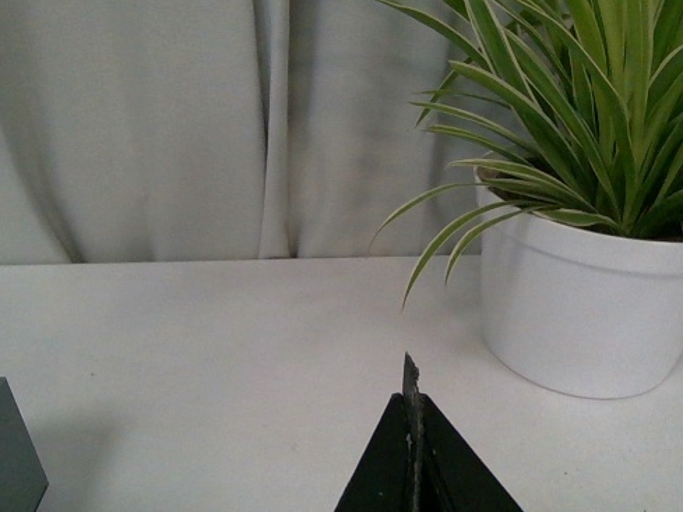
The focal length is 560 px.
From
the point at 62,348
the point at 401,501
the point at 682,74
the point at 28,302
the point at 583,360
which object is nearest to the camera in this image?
the point at 401,501

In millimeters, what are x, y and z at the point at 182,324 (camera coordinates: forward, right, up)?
(446, -128, -55)

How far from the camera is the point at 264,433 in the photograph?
13.43 inches

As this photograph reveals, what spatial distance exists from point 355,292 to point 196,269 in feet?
0.508

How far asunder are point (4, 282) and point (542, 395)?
47.1 centimetres

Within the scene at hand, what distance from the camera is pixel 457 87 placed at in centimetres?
43.5

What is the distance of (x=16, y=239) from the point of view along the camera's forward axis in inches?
20.38

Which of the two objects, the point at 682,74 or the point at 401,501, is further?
the point at 682,74

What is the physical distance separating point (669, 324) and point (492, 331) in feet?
0.373

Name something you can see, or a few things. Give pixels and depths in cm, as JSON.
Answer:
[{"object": "striped green plant", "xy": [622, 149], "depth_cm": 30.9}]

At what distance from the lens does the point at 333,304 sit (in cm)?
46.8

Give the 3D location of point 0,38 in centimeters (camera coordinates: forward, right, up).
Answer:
(42.5, -25.6, 16.3)

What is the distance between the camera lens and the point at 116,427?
0.346 m

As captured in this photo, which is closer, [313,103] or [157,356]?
[157,356]

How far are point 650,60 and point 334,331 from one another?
0.276 metres

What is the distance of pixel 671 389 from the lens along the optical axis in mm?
370

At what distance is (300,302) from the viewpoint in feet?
1.552

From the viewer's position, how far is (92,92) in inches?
17.78
